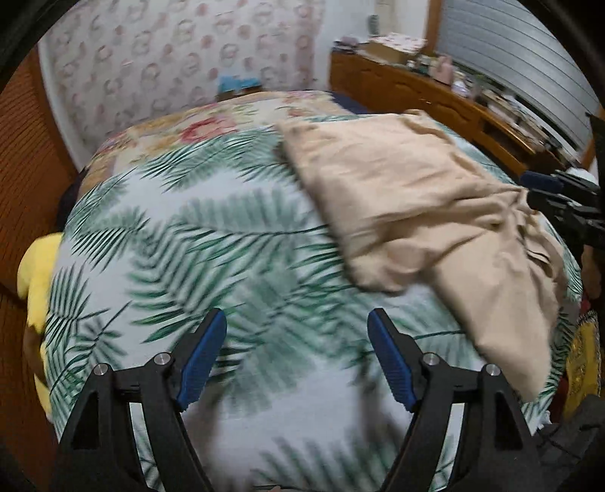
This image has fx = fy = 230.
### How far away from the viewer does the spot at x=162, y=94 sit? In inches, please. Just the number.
49

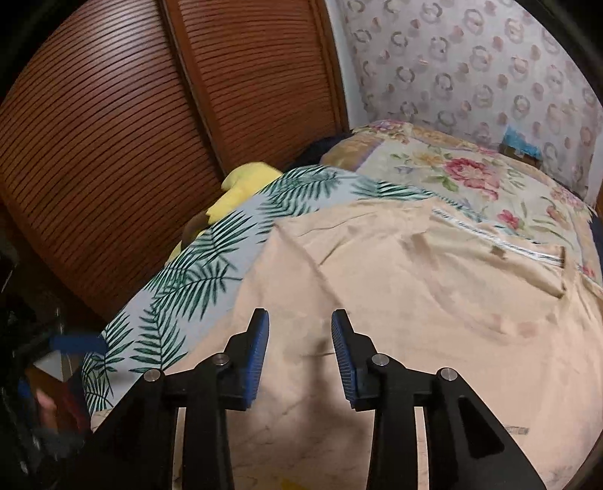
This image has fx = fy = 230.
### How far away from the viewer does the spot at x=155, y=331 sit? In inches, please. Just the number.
9

